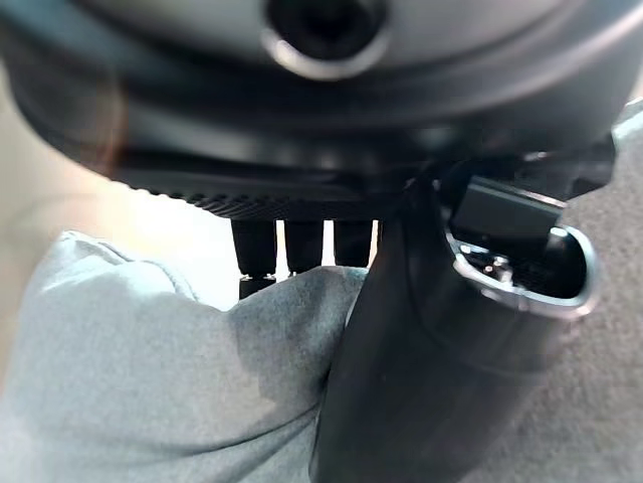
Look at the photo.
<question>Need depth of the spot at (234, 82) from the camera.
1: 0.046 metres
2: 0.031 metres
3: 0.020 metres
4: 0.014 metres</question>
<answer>1</answer>
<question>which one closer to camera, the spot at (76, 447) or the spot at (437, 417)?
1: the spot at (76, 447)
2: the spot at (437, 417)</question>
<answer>2</answer>
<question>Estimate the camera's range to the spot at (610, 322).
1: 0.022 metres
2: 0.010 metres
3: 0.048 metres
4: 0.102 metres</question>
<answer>4</answer>
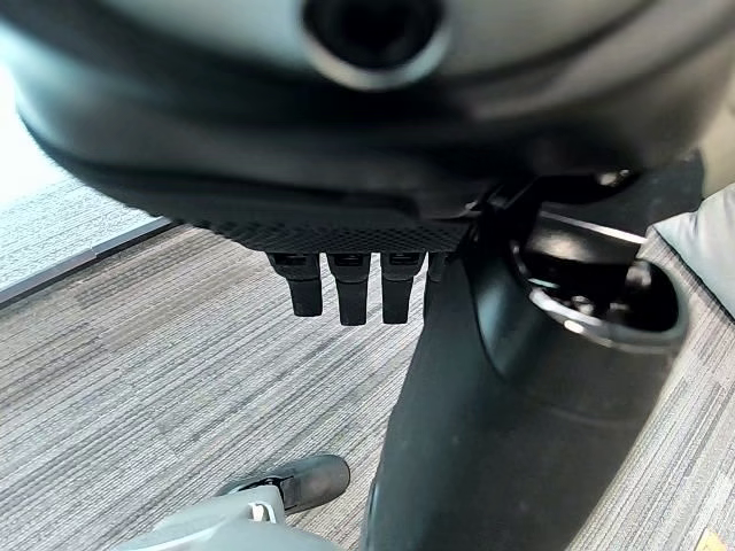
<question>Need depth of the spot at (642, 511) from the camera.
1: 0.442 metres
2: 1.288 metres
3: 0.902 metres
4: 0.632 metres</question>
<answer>4</answer>
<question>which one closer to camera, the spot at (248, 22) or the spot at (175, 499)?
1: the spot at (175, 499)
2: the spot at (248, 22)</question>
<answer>2</answer>
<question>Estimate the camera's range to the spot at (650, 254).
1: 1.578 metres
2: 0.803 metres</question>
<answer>2</answer>
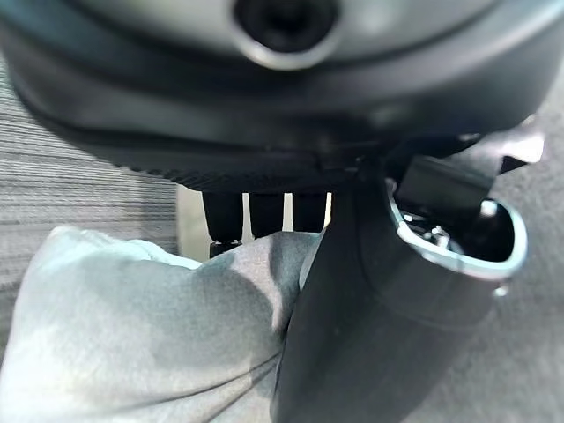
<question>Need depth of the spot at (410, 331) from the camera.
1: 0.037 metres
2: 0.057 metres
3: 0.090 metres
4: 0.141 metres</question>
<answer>2</answer>
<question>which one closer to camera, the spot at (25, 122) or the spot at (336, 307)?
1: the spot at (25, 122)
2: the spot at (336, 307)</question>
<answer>2</answer>
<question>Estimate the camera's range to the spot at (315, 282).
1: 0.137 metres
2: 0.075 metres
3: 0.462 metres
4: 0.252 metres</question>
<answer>2</answer>
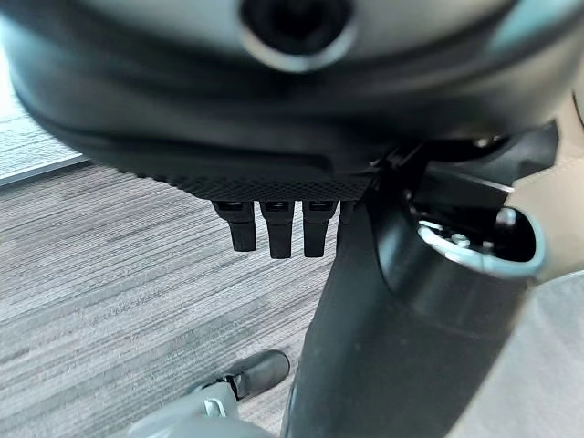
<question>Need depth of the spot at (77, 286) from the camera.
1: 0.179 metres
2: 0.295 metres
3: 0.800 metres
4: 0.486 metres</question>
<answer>4</answer>
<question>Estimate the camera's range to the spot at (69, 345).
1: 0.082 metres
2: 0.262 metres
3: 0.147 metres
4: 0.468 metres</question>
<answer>4</answer>
